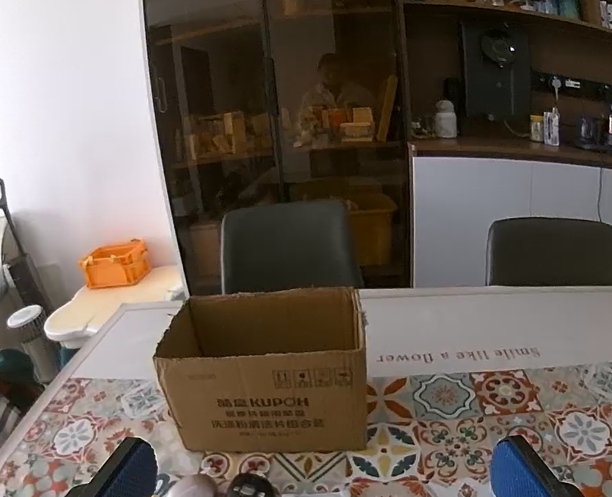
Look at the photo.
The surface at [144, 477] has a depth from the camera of 0.09m.
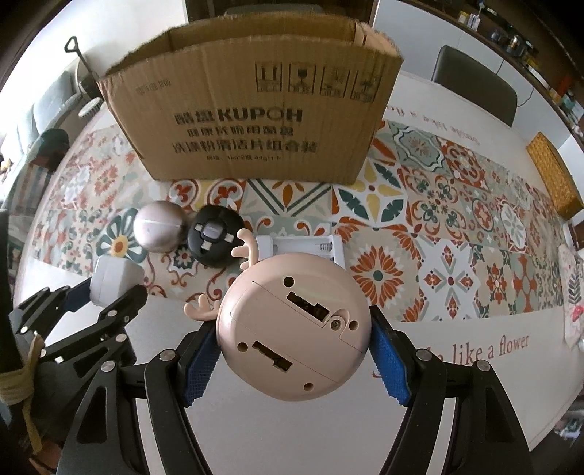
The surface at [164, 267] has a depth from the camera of 0.19m.
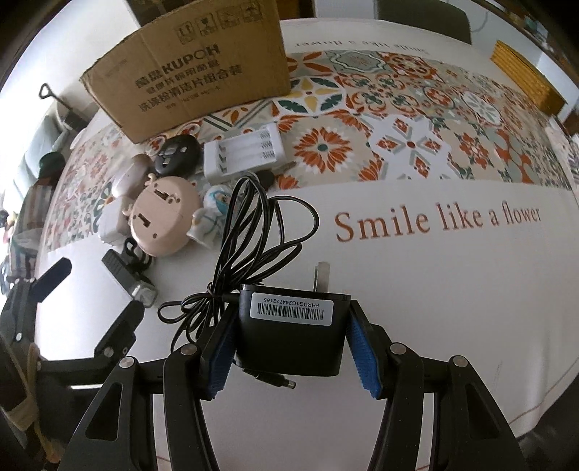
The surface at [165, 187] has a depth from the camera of 0.16m.
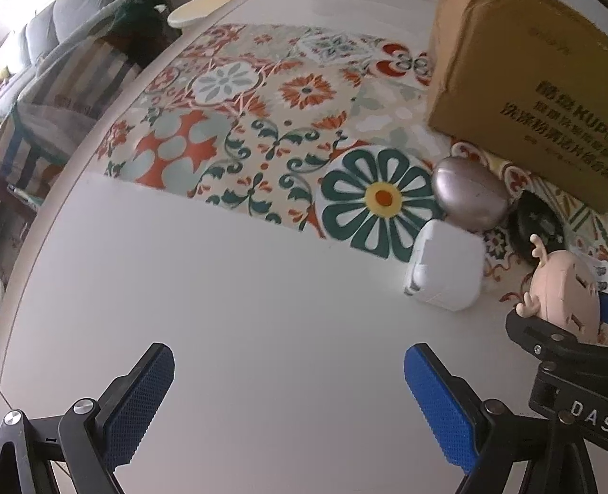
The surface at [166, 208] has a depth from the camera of 0.21m.
